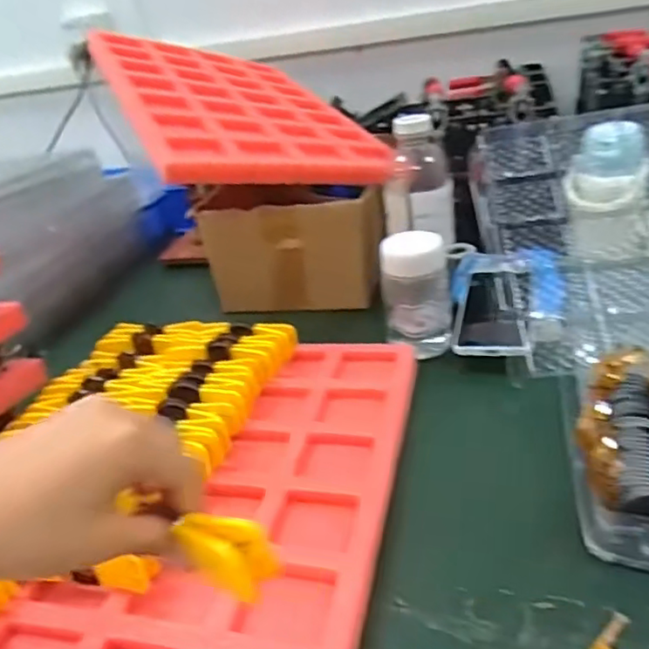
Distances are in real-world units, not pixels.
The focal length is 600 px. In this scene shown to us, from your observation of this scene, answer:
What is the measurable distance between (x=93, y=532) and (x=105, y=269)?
773 millimetres

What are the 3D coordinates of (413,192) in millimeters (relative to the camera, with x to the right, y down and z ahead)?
(102, -153, 691)

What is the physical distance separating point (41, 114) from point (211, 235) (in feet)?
3.984

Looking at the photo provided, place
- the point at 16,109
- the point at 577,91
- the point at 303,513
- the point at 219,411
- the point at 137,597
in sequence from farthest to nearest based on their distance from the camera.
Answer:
the point at 16,109 → the point at 577,91 → the point at 219,411 → the point at 303,513 → the point at 137,597

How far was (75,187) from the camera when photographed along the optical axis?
3.066 feet

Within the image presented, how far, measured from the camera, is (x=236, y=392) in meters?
0.553

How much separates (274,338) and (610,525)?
0.357 m

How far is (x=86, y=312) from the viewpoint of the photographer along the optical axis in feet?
3.010

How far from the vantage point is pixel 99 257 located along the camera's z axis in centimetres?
94.7

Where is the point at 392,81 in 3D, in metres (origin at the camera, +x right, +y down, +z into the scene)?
(0.131, -0.466, 1.148)

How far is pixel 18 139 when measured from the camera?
1666 millimetres

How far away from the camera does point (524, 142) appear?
0.685 metres

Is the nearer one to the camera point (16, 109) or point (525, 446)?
point (525, 446)

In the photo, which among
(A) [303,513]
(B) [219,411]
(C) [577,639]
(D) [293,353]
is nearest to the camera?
(C) [577,639]

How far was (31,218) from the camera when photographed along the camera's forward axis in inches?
33.99

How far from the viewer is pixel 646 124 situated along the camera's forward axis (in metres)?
0.668

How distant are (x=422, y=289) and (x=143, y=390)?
302 mm

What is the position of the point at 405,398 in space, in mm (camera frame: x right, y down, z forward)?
(77, 70, 571)

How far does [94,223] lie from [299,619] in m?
0.737

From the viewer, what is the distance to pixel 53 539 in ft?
0.774

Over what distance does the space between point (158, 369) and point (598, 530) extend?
1.388 feet

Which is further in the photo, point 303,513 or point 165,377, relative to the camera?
point 165,377

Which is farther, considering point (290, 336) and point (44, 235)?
point (44, 235)
